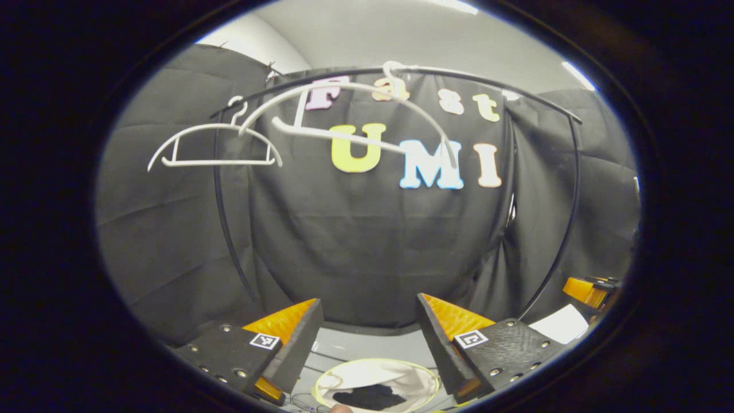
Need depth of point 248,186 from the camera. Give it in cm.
93.0 cm
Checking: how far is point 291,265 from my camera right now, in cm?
103.1 cm
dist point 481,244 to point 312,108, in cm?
142.1 cm
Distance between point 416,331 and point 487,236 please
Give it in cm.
89.1 cm
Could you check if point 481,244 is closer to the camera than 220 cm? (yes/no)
yes
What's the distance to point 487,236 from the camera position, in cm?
99.6 cm
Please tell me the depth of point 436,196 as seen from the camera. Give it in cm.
92.5 cm
